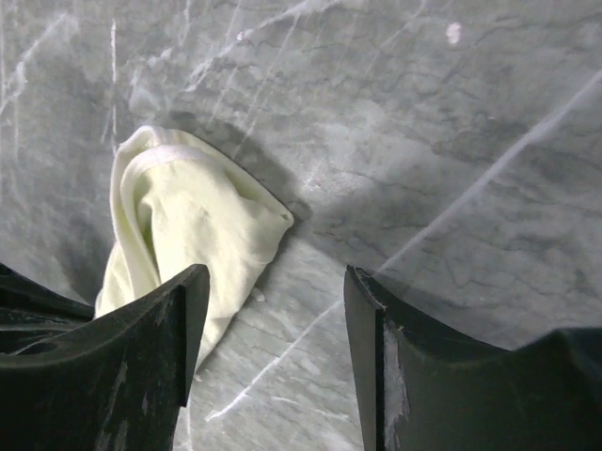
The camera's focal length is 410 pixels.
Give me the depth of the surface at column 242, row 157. Around 170 mm.
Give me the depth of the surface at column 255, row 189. Around 167 mm.
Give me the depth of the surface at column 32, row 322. Around 251 mm.
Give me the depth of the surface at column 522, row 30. Around 101 mm.
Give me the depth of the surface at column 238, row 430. Around 238 mm.
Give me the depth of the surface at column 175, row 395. Around 111 mm.
